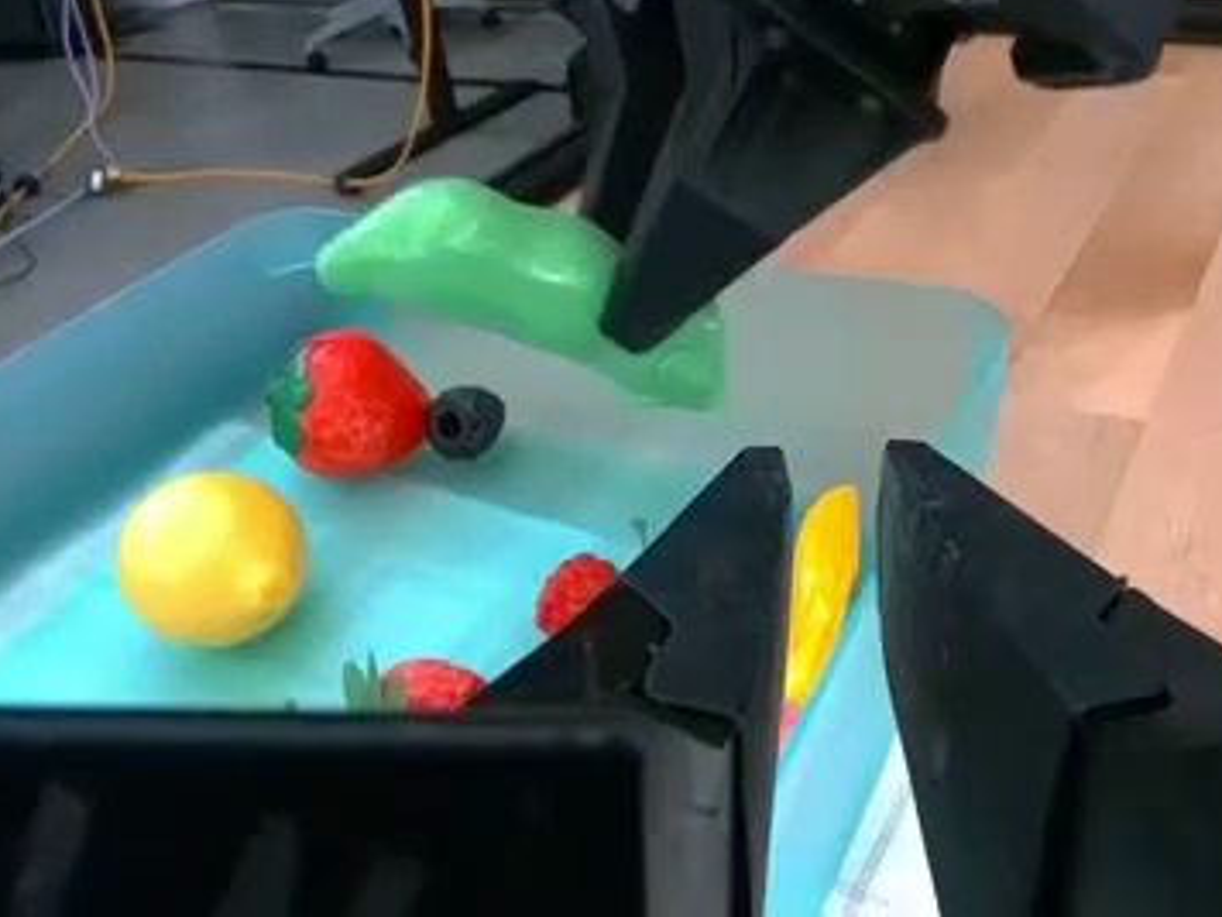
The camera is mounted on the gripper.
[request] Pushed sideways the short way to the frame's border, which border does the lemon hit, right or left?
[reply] left
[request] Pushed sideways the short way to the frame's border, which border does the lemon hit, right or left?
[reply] left
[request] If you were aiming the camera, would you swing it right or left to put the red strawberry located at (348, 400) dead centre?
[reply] left
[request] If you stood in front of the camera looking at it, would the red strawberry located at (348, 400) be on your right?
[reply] yes
